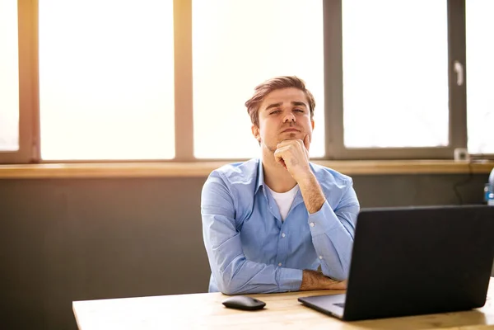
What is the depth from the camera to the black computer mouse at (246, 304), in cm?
136.1
